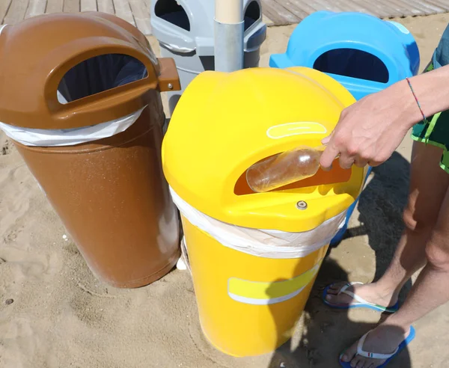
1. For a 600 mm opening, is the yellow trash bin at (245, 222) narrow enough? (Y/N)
Y
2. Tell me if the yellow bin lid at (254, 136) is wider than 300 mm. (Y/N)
Y
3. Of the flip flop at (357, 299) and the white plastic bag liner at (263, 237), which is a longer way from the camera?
Of the pair the flip flop at (357, 299) and the white plastic bag liner at (263, 237), the one farther out is the flip flop.
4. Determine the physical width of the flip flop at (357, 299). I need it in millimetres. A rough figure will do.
To grasp the flip flop at (357, 299), the gripper must open about 95 mm.
